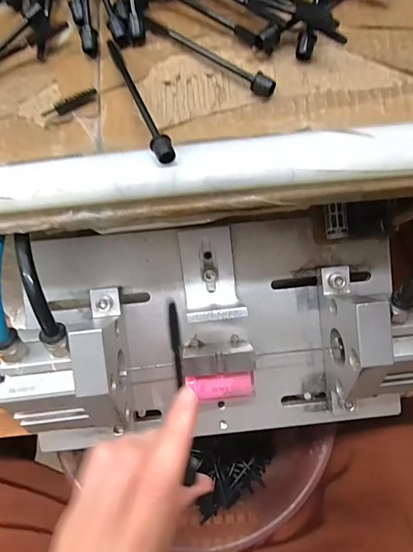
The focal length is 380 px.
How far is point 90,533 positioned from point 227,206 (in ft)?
0.54

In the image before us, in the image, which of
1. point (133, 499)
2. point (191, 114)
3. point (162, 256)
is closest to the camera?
point (133, 499)

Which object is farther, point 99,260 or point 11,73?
point 99,260

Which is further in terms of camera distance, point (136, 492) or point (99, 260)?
point (99, 260)

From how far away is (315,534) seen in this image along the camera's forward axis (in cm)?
40.5

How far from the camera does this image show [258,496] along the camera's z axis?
495 millimetres

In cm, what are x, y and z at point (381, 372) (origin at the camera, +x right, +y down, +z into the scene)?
(10.6, 5.8, 22.9)

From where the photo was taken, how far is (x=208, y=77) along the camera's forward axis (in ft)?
0.73

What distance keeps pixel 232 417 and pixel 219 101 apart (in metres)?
0.22

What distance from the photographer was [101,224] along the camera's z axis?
20.7 cm

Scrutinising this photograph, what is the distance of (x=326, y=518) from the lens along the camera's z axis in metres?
0.41

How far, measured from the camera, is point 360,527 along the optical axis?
0.39 metres

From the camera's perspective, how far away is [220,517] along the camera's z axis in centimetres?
48.7

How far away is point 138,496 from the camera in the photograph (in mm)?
162

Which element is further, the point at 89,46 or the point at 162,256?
the point at 162,256

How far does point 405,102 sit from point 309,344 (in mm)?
170

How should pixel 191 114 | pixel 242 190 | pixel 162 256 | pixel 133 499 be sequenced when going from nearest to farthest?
pixel 133 499
pixel 242 190
pixel 191 114
pixel 162 256

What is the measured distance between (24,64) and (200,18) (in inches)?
4.36

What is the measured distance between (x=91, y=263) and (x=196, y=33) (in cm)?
16.7

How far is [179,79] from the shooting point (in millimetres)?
223

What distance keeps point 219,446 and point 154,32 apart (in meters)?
0.46

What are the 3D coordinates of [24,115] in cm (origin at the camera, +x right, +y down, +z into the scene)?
(-10.7, -9.4, 22.0)

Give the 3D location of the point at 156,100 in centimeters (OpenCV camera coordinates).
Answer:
(-2.9, -10.2, 21.9)
